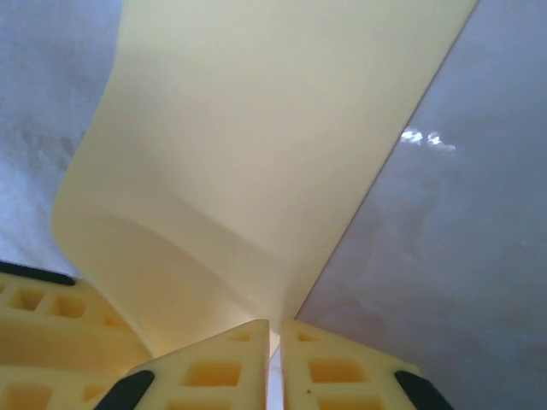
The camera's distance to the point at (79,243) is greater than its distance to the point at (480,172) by 3.2 inches.
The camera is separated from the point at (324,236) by 3.3 inches.
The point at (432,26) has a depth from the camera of 2.5 inches.
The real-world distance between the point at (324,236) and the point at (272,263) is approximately 0.7 inches.
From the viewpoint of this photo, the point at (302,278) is 3.5 inches away.
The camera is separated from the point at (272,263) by 3.7 inches.
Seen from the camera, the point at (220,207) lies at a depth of 3.9 inches.
